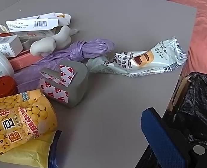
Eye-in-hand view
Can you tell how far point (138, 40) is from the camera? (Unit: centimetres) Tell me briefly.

31.1 cm from the camera.

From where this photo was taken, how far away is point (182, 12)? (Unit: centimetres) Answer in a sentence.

I'd say 37.4 cm.

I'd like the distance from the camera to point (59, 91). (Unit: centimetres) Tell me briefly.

Around 21.5 cm.

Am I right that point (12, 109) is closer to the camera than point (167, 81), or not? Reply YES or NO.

YES

